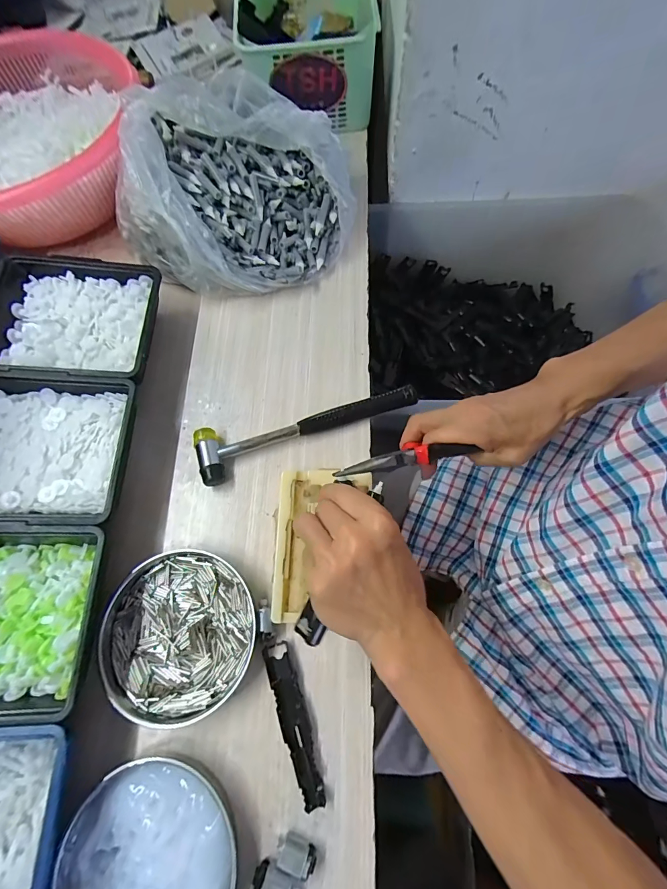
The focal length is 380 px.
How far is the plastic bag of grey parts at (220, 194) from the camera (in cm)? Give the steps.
Endpoints: (115, 197), (354, 197)
Real span ≈ 28.0 cm
Span in the image = 354 − 115 = 239 px
Depth = focal length × real span / span in the image = 380 × 28.0 / 239 = 44.5 cm
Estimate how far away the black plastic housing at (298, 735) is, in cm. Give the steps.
Endpoints: (273, 636), (317, 809)
Real span ≈ 15.0 cm
Span in the image = √((317 − 273)² + (809 − 636)²) = 179 px
Depth = focal length × real span / span in the image = 380 × 15.0 / 179 = 31.8 cm
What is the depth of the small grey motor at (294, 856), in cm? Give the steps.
Endpoints: (277, 848), (315, 865)
Real span ≈ 3.1 cm
Span in the image = √((315 − 277)² + (865 − 848)²) = 42 px
Depth = focal length × real span / span in the image = 380 × 3.1 / 42 = 28.0 cm
